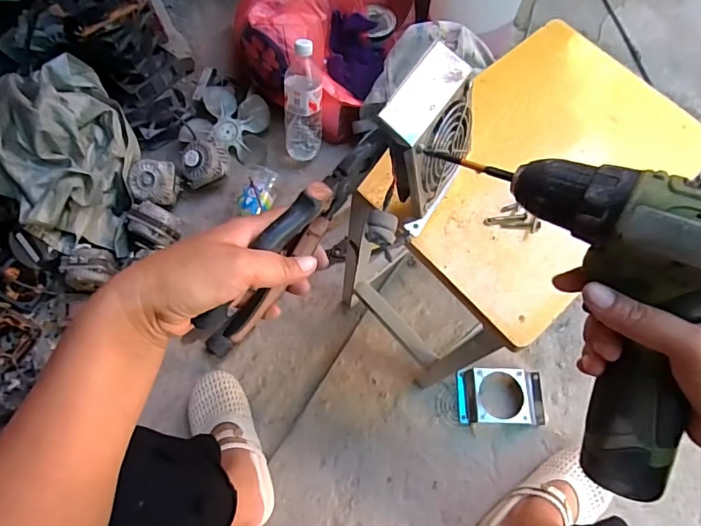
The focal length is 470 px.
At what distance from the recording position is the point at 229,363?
85.7 centimetres

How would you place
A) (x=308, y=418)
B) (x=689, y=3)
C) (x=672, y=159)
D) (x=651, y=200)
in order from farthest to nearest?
(x=689, y=3) → (x=308, y=418) → (x=672, y=159) → (x=651, y=200)

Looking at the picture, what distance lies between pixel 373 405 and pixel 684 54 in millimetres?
1050

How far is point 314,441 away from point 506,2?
88.2 cm

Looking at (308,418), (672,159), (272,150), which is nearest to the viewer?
(672,159)

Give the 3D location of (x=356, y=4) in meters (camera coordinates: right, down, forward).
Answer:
(0.012, -0.528, 0.966)

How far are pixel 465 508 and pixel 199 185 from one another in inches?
29.47

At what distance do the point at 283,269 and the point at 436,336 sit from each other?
0.595m

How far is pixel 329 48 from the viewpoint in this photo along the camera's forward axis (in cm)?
97.2

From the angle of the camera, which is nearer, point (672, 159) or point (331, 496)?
point (672, 159)

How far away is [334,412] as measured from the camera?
0.815 m

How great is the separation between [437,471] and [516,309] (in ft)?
1.540

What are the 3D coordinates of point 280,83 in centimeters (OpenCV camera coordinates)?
(-13.5, -34.5, 90.3)

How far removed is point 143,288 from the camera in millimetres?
273

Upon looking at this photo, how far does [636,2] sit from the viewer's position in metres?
1.143

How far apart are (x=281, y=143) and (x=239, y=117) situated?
0.342ft

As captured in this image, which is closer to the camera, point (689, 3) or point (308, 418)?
point (308, 418)

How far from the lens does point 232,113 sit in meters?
0.974

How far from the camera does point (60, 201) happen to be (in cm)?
75.5

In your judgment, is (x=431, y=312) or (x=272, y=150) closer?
(x=431, y=312)

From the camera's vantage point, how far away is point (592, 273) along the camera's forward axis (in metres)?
0.295

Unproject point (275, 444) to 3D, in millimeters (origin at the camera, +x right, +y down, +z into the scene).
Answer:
(-128, 310, 803)

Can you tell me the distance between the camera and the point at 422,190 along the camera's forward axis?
0.384 m
